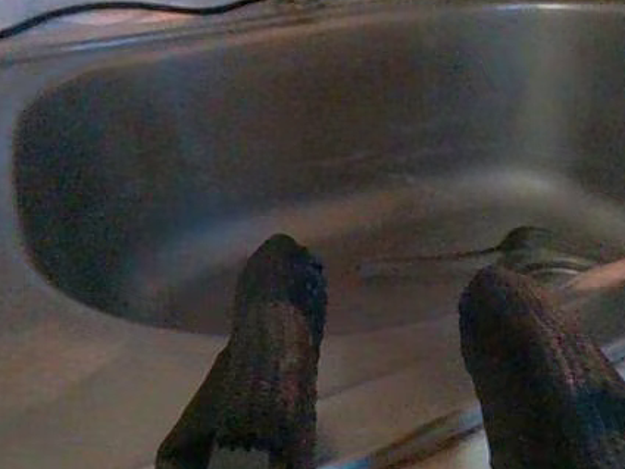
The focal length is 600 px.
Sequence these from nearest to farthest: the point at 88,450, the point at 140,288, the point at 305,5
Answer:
1. the point at 88,450
2. the point at 140,288
3. the point at 305,5

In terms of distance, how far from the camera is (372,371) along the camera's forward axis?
124 millimetres

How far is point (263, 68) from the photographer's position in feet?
1.502

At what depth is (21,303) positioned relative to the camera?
164 mm

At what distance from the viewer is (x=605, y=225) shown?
19.65 inches

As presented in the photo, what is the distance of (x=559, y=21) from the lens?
0.503 m

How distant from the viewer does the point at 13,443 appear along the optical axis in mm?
120

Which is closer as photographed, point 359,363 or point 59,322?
point 359,363

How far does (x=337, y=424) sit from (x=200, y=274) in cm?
35.9

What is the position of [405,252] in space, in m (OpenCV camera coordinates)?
(0.078, 0.016, 0.496)

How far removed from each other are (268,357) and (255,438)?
0.012 m

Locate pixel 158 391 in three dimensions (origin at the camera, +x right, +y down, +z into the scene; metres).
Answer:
(-0.033, 0.034, 0.129)

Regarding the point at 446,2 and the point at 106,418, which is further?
the point at 446,2

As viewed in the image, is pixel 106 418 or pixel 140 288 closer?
pixel 106 418

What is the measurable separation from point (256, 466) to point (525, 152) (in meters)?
0.540

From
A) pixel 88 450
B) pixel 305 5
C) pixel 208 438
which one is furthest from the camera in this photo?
pixel 305 5

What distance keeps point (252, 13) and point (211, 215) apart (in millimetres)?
162

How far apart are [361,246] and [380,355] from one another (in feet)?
1.231

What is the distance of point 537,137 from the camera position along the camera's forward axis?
0.541m

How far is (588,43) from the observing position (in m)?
0.495

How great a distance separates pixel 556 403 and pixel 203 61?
0.413 metres

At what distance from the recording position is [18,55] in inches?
16.13

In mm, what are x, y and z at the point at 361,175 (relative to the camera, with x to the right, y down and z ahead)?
(43, -51, 529)
